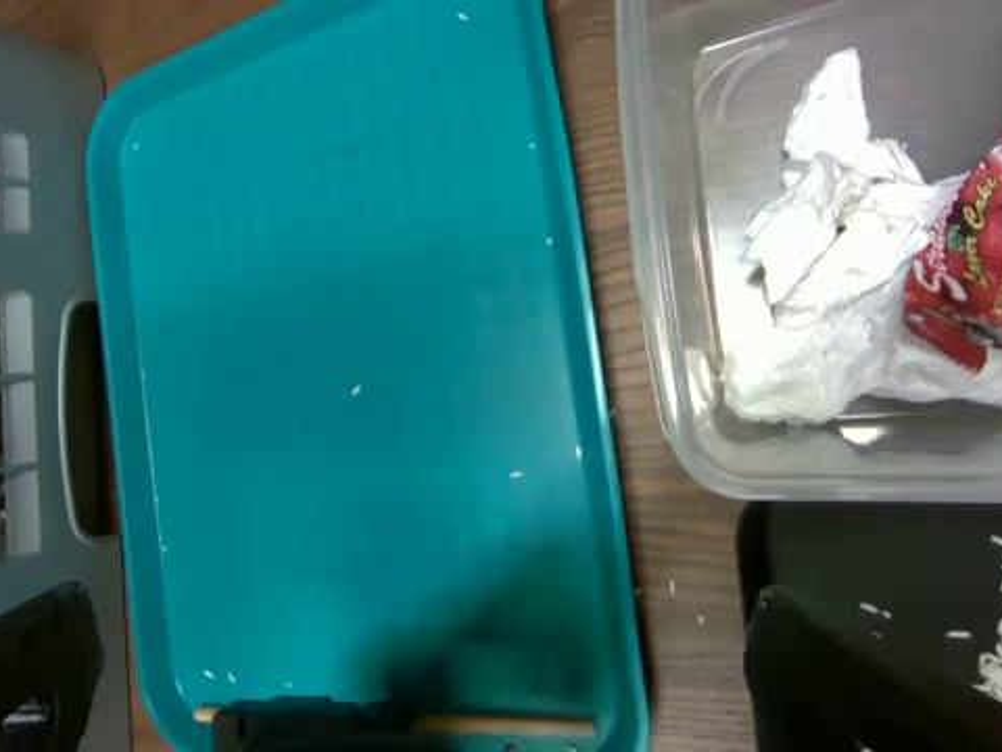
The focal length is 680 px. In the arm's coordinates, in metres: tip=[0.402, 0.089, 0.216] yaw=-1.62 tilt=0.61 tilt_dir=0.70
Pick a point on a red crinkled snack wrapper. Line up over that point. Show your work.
Red crinkled snack wrapper: at (998, 291)
Spot straight below the gripper: (639, 457)
Offset right in the image ≈ 0.110 m
Offset up in the image ≈ 0.060 m
Image right, in the arm's axes = (cos(yaw), sin(yaw)) = (cos(-1.62), sin(-1.62)) = (-0.049, -0.999)
Image up, in the arm's axes = (-sin(yaw), cos(yaw)) = (0.999, -0.049)
Move = offset right × image right + offset up × image up = 0.110 × (-0.049, -0.999) + 0.060 × (0.999, -0.049) = (0.055, -0.113) m
Goal = tip + move = (0.402, 0.089) + (0.055, -0.113) = (0.457, -0.024) m
Distance to move = √(0.055² + (-0.113)²) = 0.126 m
Lined up before moving (within 0.02 m)? 0.126 ≥ 0.02, so no
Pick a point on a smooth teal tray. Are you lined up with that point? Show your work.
Smooth teal tray: at (376, 554)
Spot straight below the gripper: (639, 457)
Offset right in the image ≈ -0.130 m
Offset up in the image ≈ -0.058 m
Image right, in the arm's axes = (cos(yaw), sin(yaw)) = (cos(-1.62), sin(-1.62)) = (-0.049, -0.999)
Image up, in the arm's axes = (-sin(yaw), cos(yaw)) = (0.999, -0.049)
Move = offset right × image right + offset up × image up = -0.130 × (-0.049, -0.999) + (-0.058) × (0.999, -0.049) = (-0.052, 0.133) m
Goal = tip + move = (0.402, 0.089) + (-0.052, 0.133) = (0.350, 0.222) m
Distance to move = √((-0.052)² + 0.133²) = 0.143 m
Lined up (within 0.02 m)? 0.143 ≥ 0.02, so no
